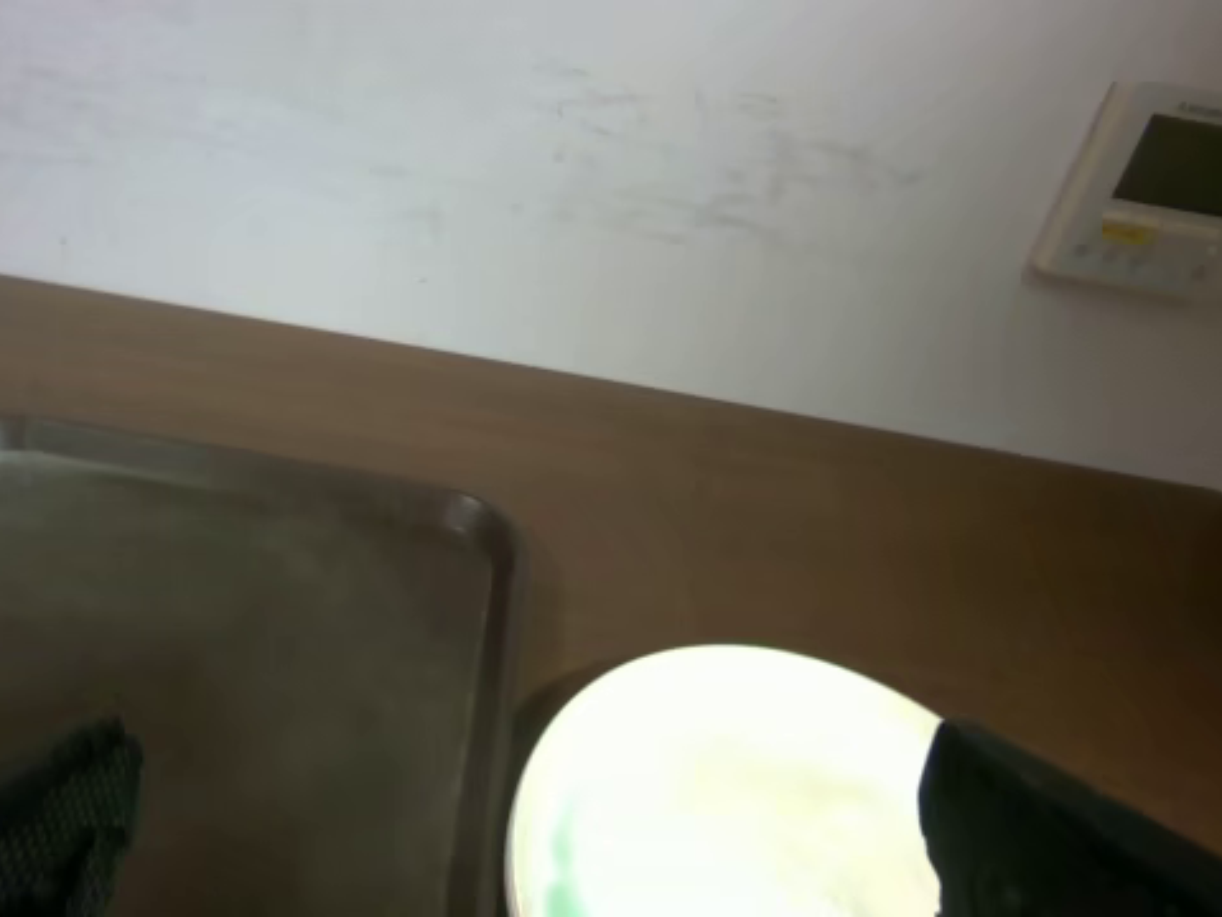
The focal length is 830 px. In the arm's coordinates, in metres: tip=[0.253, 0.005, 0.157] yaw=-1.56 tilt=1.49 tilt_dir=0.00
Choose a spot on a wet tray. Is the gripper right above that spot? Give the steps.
Wet tray: pixel (54, 574)
Where the gripper would land: below the image
Offset right in the image ≈ -0.178 m
Offset up in the image ≈ 0.214 m
Image right, in the arm's axes = (cos(yaw), sin(yaw)) = (cos(-1.56), sin(-1.56)) = (0.011, -1.000)
Image up, in the arm's axes = (-sin(yaw), cos(yaw)) = (1.000, 0.011)
Move = offset right * image right + offset up * image up = -0.178 * (0.011, -1.000) + 0.214 * (1.000, 0.011) = (0.212, 0.180) m
Target = tip + move = (0.253, 0.005) + (0.212, 0.180) = (0.465, 0.185) m
Distance to move = sqrt(0.212^2 + 0.180^2) = 0.278 m
Lined up (within 0.02 m)? 0.278 >= 0.02, so no
